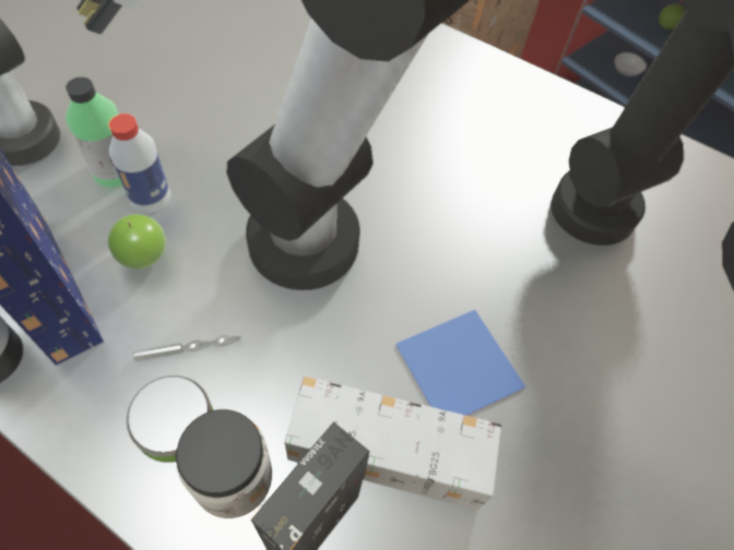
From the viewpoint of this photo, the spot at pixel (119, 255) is 70.7 cm away.
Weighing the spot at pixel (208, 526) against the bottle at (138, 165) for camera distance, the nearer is the spot at pixel (208, 526).
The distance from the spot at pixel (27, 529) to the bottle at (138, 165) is 110.1 cm.
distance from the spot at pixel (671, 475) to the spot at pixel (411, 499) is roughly 27.4 cm
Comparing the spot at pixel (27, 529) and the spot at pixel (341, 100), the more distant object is the spot at pixel (27, 529).
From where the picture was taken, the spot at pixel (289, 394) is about 67.9 cm away.
